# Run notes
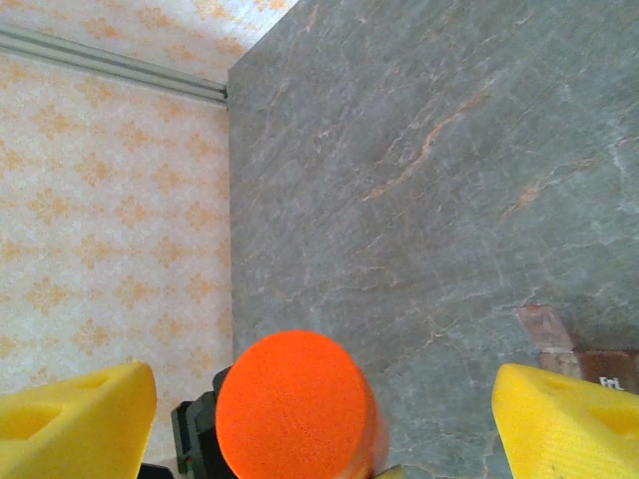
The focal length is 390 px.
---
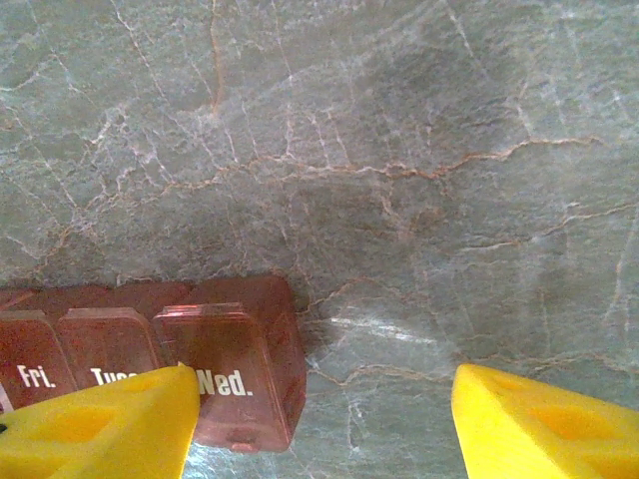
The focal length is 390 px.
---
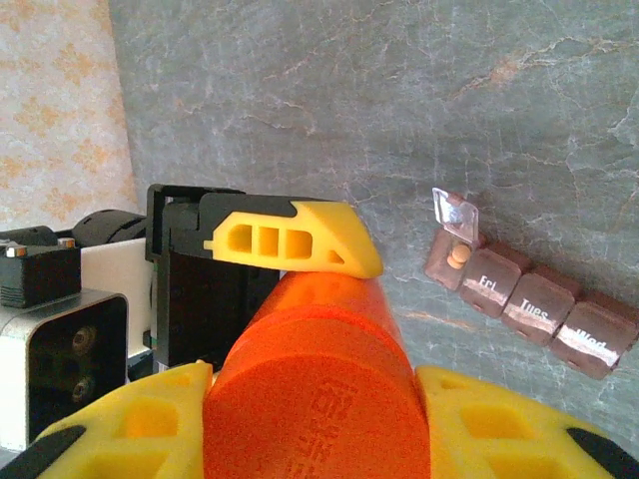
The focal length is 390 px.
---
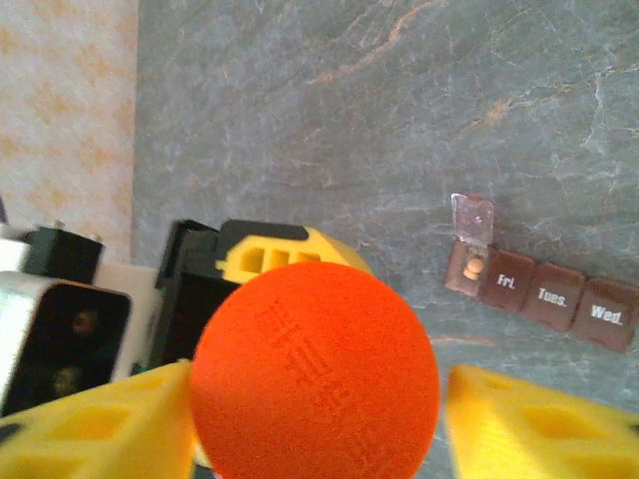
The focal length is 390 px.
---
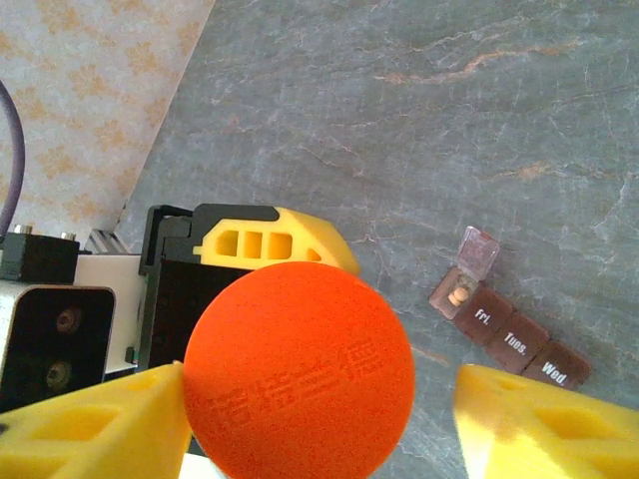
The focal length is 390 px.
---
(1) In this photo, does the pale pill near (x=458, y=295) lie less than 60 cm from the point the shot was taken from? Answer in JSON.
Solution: {"estimate": true}
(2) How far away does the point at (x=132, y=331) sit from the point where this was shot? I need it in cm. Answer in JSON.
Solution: {"estimate_cm": 18.0}
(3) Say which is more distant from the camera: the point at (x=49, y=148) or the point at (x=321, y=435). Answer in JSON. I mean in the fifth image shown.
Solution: {"estimate": "point at (x=49, y=148)"}
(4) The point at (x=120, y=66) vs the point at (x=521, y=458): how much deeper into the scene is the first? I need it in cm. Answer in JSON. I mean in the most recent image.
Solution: {"estimate_cm": 56.6}
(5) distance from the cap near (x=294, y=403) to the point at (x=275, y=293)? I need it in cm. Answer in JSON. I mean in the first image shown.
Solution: {"estimate_cm": 47.9}
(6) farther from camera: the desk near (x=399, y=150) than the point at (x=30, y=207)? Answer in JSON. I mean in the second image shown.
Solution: {"estimate": false}
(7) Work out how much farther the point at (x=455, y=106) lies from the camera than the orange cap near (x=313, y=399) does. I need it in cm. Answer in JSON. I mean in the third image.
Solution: {"estimate_cm": 16.6}
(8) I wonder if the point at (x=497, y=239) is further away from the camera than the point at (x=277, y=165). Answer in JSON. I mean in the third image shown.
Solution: {"estimate": false}
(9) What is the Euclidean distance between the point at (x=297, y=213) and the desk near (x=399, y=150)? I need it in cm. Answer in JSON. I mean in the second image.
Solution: {"estimate_cm": 2.9}
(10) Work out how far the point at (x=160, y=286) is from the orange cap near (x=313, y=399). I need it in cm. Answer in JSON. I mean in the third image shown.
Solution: {"estimate_cm": 11.7}
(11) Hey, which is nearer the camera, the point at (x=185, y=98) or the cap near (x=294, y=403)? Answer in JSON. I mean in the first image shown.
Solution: {"estimate": "cap near (x=294, y=403)"}
